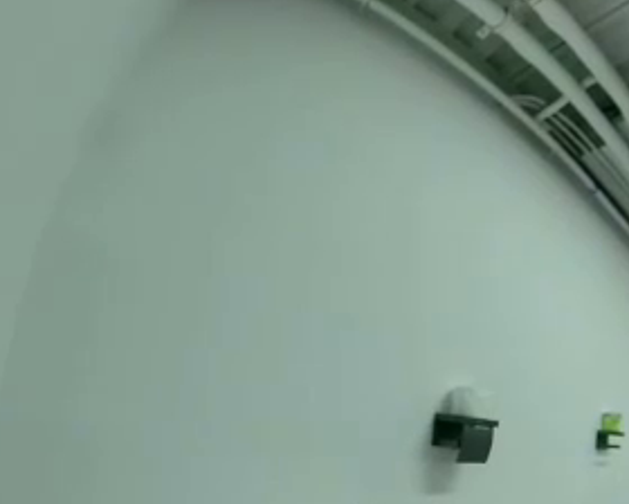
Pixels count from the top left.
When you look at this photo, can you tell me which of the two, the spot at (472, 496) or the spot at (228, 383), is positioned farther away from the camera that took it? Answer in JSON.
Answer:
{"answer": "spot at (472, 496)"}
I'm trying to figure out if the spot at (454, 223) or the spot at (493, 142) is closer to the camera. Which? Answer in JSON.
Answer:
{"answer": "spot at (454, 223)"}
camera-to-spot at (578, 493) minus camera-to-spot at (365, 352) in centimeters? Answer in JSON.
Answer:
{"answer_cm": 14.9}
